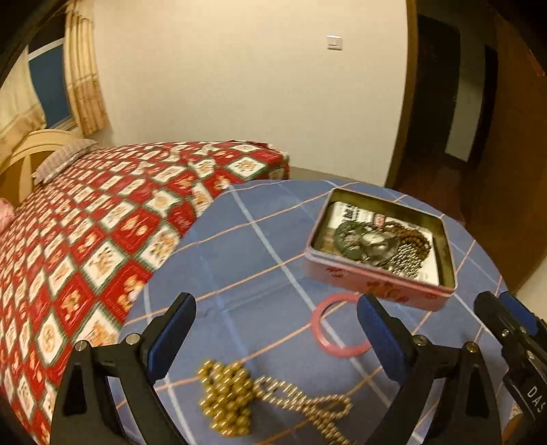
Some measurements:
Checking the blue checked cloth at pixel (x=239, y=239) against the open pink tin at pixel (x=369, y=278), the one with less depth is the open pink tin.
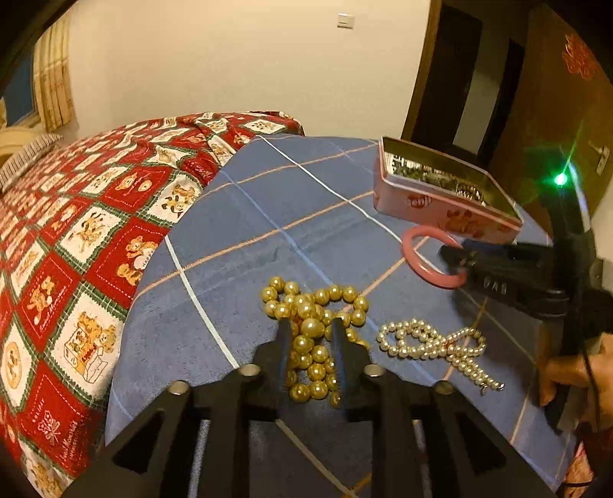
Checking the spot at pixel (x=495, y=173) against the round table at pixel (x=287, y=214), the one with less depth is the round table at pixel (x=287, y=214).
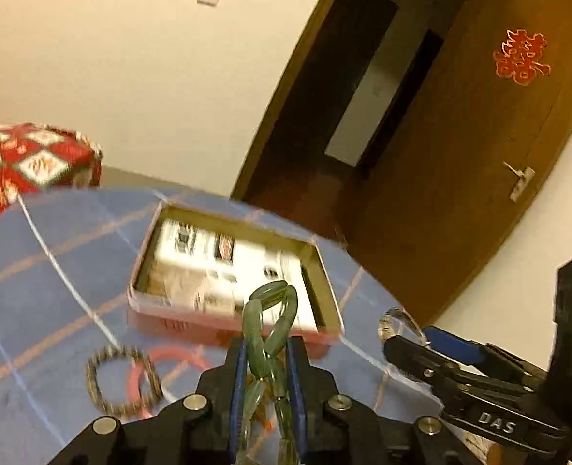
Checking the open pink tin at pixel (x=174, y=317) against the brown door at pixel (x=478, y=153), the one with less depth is the open pink tin.
